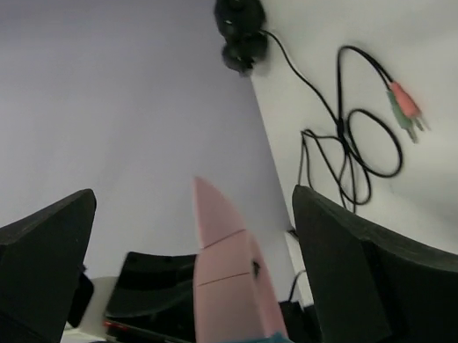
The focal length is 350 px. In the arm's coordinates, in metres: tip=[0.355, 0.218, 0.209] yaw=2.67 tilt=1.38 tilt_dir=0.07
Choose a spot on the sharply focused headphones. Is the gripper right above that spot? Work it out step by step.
Sharply focused headphones: at (237, 10)
Where the gripper would land: right of the image
Offset right in the image ~ -0.260 m
Offset up in the image ~ -0.326 m
Image right, in the arm's axes = (cos(yaw), sin(yaw)) = (cos(2.67), sin(2.67)) = (-0.891, 0.454)
Image up, in the arm's axes = (-sin(yaw), cos(yaw)) = (-0.454, -0.891)
Move = offset right * image right + offset up * image up = -0.260 * (-0.891, 0.454) + (-0.326) * (-0.454, -0.891) = (0.380, 0.172) m
New position = tip + move = (0.355, 0.218) + (0.380, 0.172) = (0.735, 0.390) m
Length of the move = sqrt(0.380**2 + 0.172**2) = 0.417 m
Lined up (within 0.02 m)? 0.417 >= 0.02, so no
